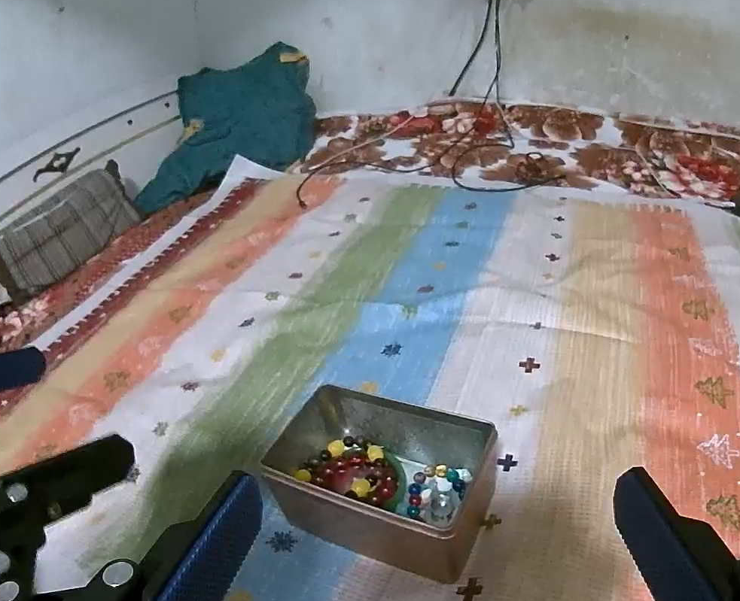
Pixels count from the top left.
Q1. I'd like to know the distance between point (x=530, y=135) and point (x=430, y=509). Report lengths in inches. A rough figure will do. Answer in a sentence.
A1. As the crow flies, point (x=530, y=135) to point (x=430, y=509) is 35 inches.

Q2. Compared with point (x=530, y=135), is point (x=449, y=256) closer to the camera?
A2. yes

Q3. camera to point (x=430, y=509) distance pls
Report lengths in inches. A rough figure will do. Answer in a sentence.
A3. The camera depth at point (x=430, y=509) is 12 inches.

